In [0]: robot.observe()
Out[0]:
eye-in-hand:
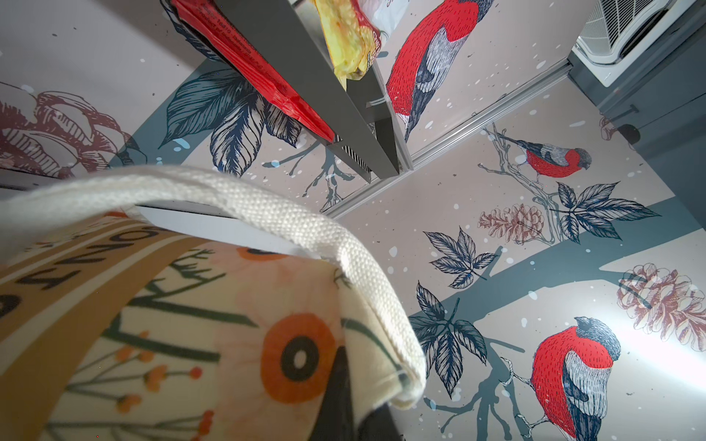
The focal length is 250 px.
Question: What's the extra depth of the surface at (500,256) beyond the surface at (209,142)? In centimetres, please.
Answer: 32.9

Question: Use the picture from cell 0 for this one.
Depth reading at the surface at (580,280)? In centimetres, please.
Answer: 68.3

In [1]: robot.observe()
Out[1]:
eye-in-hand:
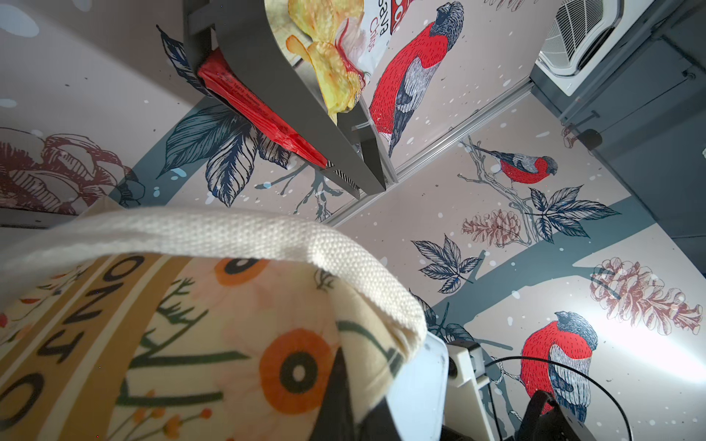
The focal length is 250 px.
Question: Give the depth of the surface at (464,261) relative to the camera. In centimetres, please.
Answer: 82.6

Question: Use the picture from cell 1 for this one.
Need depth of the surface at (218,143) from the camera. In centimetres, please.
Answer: 42.2

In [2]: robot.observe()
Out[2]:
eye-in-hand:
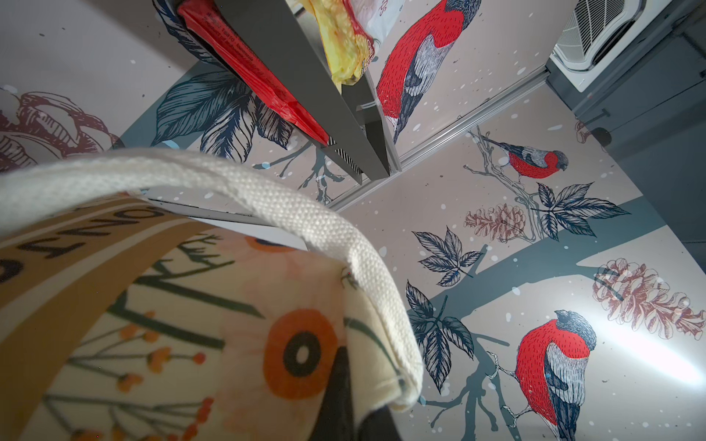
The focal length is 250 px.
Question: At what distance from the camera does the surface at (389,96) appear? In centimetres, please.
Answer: 57.2

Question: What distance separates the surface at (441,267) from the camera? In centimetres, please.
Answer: 82.8

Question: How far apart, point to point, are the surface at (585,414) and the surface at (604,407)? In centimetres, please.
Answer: 5.0

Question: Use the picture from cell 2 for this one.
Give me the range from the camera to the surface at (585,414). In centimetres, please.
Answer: 68.1

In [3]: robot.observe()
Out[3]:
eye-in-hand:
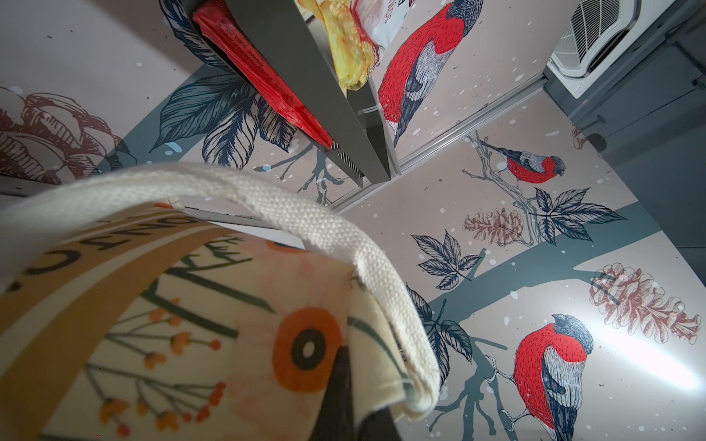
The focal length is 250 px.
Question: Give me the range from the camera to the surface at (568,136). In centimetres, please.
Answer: 76.1

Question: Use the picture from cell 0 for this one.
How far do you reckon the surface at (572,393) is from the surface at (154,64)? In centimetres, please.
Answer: 110.7

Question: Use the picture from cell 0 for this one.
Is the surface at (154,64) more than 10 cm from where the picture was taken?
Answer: Yes

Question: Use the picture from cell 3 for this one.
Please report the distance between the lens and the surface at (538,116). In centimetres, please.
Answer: 79.9

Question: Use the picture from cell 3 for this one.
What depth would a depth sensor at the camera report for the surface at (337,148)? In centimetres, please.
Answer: 31.2

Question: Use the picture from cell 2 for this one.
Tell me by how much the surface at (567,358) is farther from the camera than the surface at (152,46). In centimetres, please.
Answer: 42.3

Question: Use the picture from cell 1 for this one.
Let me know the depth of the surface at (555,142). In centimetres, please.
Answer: 78.4

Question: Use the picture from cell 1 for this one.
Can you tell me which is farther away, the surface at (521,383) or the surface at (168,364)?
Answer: surface at (521,383)

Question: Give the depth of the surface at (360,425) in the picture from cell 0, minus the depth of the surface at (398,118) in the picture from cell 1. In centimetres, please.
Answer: -58.9

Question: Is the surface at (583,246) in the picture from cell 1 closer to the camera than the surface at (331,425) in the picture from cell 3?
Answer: No

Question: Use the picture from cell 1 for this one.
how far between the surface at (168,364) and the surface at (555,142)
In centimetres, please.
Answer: 103.1

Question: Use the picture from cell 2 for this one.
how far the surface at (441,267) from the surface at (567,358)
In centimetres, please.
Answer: 40.1

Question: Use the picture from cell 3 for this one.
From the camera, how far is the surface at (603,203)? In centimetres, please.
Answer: 71.0

